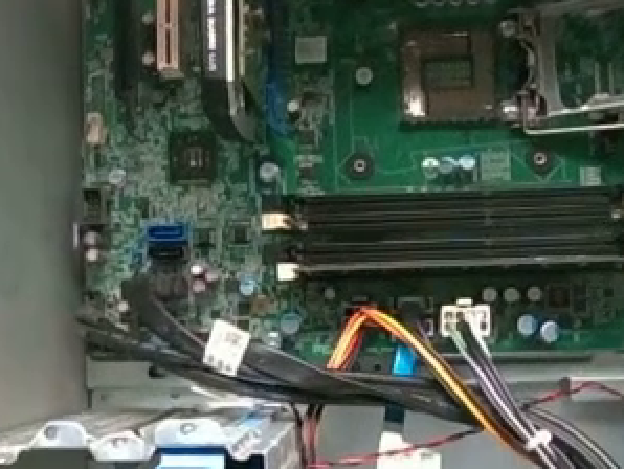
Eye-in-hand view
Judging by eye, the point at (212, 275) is 34.4 cm from the camera.
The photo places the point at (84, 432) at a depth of 20.9 cm.
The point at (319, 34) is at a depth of 36.2 cm.
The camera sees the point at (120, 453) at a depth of 20.8 cm.
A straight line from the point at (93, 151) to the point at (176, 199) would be 4.3 cm long.
